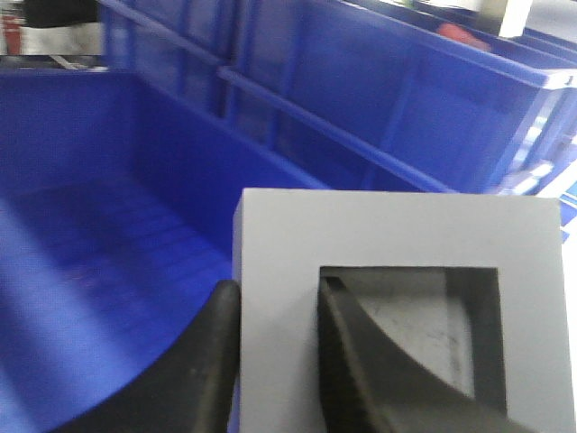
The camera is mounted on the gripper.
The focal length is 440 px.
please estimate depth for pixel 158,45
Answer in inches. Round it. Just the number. 36
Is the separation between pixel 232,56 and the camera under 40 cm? no
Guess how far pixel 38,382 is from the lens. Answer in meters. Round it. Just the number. 0.38
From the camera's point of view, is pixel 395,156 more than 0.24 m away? yes
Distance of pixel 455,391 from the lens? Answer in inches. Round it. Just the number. 3
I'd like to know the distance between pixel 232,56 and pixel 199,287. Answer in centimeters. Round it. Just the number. 43
